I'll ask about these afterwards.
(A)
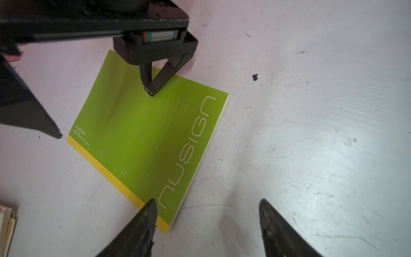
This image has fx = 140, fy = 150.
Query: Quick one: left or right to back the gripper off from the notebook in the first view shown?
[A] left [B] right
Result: B
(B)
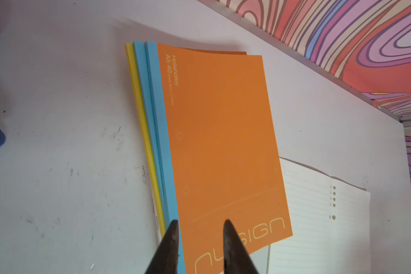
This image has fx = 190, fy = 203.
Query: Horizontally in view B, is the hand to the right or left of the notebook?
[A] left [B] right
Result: A
